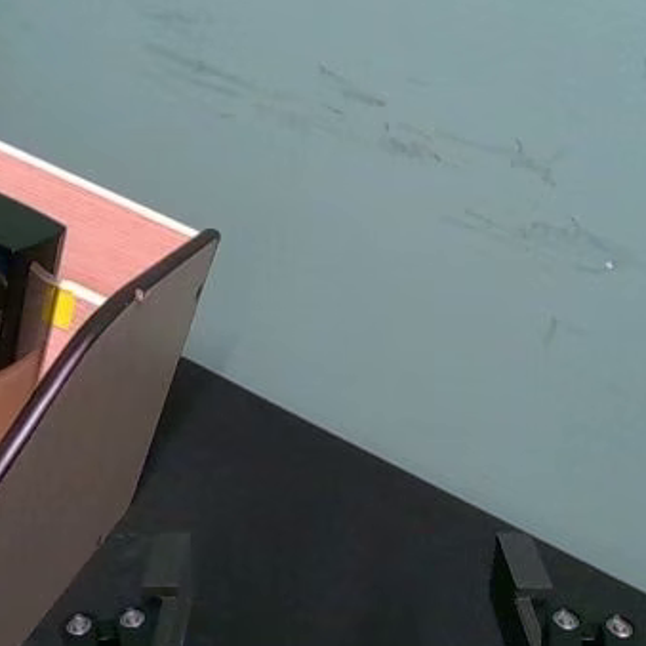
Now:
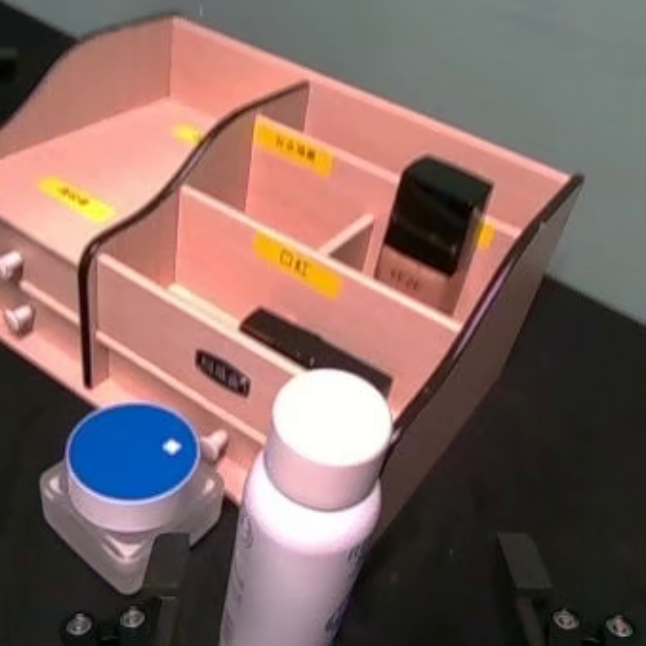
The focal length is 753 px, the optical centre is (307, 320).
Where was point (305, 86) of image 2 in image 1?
out of view
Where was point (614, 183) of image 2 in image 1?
[279, 260]
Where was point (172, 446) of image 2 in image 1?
out of view
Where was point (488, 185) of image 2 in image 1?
[59, 229]
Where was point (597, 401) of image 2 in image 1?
[257, 538]
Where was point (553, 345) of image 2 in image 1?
[205, 464]
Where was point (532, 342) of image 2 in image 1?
[177, 460]
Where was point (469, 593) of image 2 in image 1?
out of view
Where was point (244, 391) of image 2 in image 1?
out of view
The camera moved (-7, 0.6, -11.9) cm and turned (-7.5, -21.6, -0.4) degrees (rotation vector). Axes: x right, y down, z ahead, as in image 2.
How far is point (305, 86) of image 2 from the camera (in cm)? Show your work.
Same point in image 1: out of view, so can't triangulate
Depth by eye ≈ 43.7 cm
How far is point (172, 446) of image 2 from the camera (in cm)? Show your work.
Same point in image 1: out of view, so can't triangulate
Depth by eye ≈ 31.0 cm
